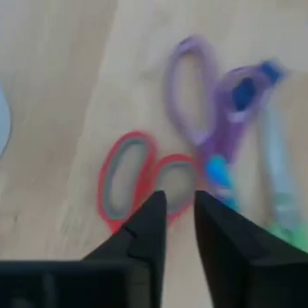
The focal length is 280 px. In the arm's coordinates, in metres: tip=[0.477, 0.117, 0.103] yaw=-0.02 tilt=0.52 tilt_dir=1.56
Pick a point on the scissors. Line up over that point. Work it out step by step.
Scissors: at (162, 175)
Spot straight below the gripper: (170, 205)
Gap right in the picture ≈ -0.006 m
Gap up in the picture ≈ 0.022 m
Picture right, in the arm's axes = (cos(yaw), sin(yaw)) = (cos(-0.02), sin(-0.02)) = (1.000, -0.020)
Picture up, in the arm's axes = (-sin(yaw), cos(yaw)) = (0.020, 1.000)
Move = gap right * picture right + gap up * picture up = -0.006 * (1.000, -0.020) + 0.022 * (0.020, 1.000) = (-0.006, 0.022) m
Goal = tip + move = (0.477, 0.117) + (-0.006, 0.022) = (0.471, 0.139) m
Distance to move = sqrt((-0.006)^2 + 0.022^2) = 0.023 m
Lined up before moving (within 0.02 m)? 0.023 >= 0.02, so no
